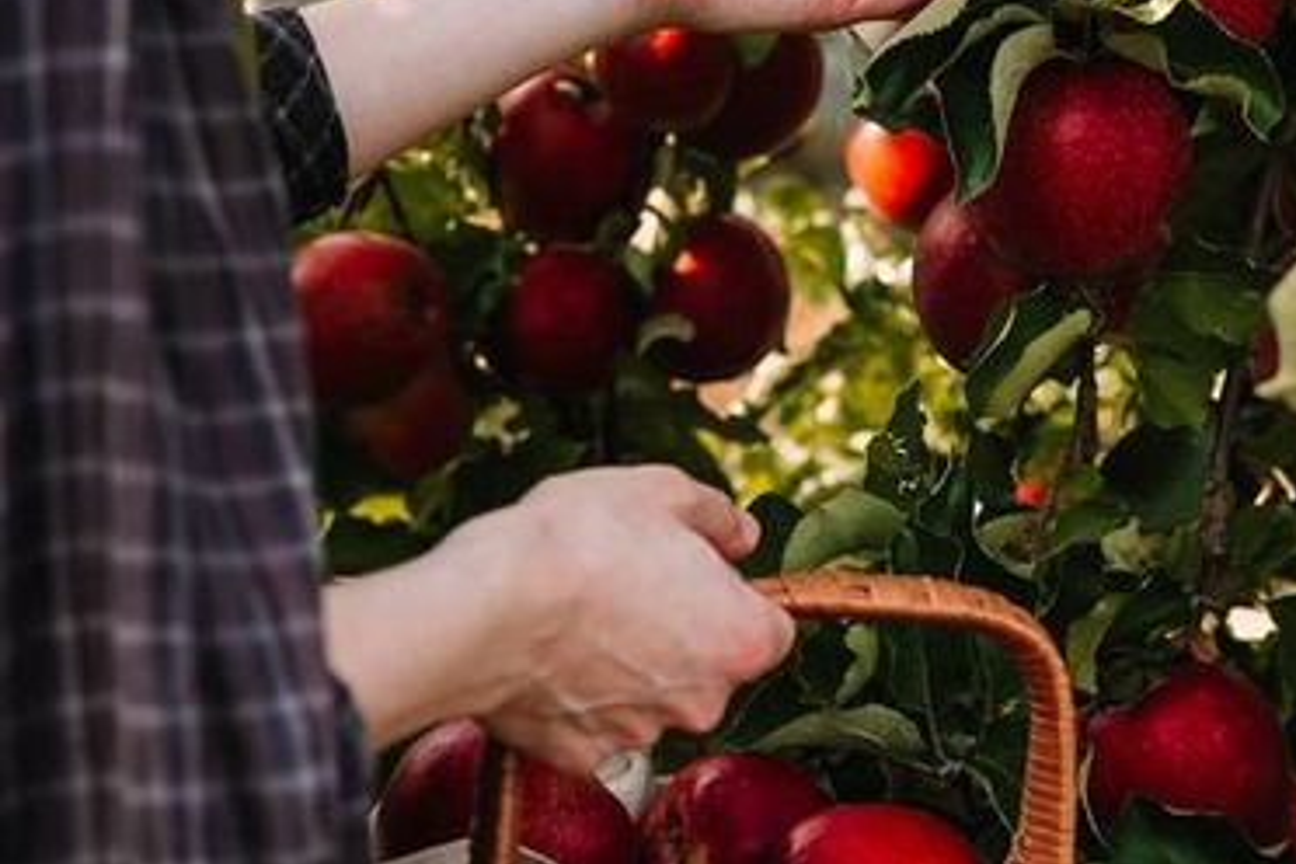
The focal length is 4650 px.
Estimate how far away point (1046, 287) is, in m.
1.646
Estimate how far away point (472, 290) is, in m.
2.195
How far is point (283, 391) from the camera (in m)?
1.248
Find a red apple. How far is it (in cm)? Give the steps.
Location: (545, 813)
Edge pixels: (391, 775), (635, 851)
Size in pixels = sqrt((635 - 391)^2 + (851 - 775)^2) = 256 px
Actual size ≈ 8.7 cm
Depth = focal length * actual size / size in pixels = 4650 * 8.7 / 256 = 158.0 cm
